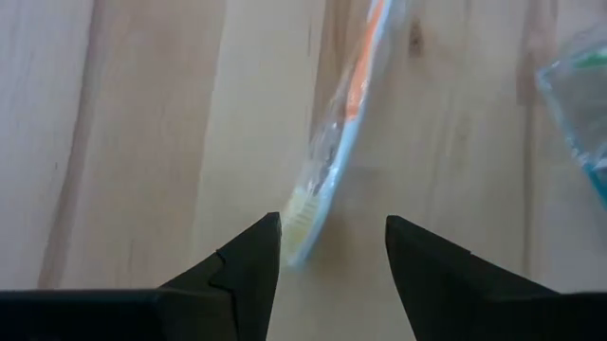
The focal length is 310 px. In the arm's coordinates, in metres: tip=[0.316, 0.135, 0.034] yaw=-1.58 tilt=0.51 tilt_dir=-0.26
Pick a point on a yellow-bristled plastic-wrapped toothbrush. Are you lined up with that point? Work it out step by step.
Yellow-bristled plastic-wrapped toothbrush: pixel (304, 213)
Going straight down, the gripper lands at: (324, 226)
Error right in the image: about -0.008 m
Error up in the image: about 0.005 m
Image right, in the arm's axes = (cos(yaw), sin(yaw)) = (cos(-1.58), sin(-1.58)) = (-0.009, -1.000)
Image up, in the arm's axes = (-sin(yaw), cos(yaw)) = (1.000, -0.009)
Move = error right * image right + error up * image up = -0.008 * (-0.009, -1.000) + 0.005 * (1.000, -0.009) = (0.005, 0.008) m
Goal = tip + move = (0.316, 0.135) + (0.005, 0.008) = (0.321, 0.143) m
Distance to move = sqrt(0.005^2 + 0.008^2) = 0.009 m
Lined up (within 0.02 m)? 0.009 < 0.02, so yes
